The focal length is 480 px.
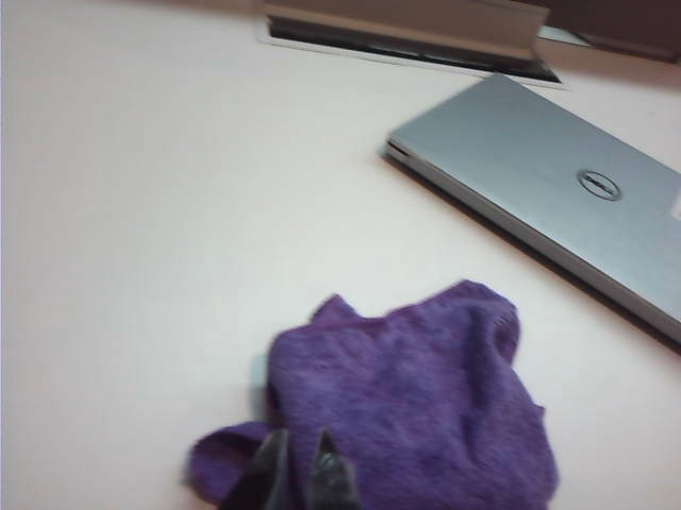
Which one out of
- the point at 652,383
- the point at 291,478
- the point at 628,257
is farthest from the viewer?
the point at 628,257

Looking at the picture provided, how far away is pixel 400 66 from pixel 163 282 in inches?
15.94

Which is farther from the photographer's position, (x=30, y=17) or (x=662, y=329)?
(x=30, y=17)

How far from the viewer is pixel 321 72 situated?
1.669 feet

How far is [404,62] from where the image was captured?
22.70 inches

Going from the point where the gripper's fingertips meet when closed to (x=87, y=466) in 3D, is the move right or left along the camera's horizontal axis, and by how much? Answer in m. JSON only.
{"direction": "left", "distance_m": 0.103}

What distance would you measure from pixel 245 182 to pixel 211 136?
6.0cm

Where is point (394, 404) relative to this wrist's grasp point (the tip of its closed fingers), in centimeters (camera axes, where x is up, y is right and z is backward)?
(-3.3, 3.0, -13.5)

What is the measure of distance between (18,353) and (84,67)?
11.08 inches

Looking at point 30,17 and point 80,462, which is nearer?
point 80,462

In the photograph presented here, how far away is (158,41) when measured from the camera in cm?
47.1

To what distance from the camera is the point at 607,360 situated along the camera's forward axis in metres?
0.322

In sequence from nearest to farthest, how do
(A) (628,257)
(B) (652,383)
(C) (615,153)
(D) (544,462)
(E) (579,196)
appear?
(D) (544,462) < (B) (652,383) < (A) (628,257) < (E) (579,196) < (C) (615,153)

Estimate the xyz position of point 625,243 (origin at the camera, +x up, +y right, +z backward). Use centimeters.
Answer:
(1.0, 21.7, -38.3)

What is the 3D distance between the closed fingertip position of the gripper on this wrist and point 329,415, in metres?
0.117

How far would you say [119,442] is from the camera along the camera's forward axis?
218mm

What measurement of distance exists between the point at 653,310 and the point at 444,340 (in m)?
0.174

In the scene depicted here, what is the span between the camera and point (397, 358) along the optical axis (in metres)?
0.256

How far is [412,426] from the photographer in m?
0.220

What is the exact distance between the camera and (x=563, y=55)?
73.0 centimetres

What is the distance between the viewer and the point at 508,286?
348 millimetres

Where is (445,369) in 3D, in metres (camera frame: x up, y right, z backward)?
(-0.061, 0.051, -0.259)

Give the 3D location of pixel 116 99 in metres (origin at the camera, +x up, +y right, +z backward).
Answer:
(0.127, -0.188, -0.392)

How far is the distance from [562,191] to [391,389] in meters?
0.268

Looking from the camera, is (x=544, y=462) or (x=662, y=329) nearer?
(x=544, y=462)

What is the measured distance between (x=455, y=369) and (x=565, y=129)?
1.155 ft

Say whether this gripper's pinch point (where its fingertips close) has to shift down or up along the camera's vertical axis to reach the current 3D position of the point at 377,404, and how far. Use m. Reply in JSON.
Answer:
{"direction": "down", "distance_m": 0.032}
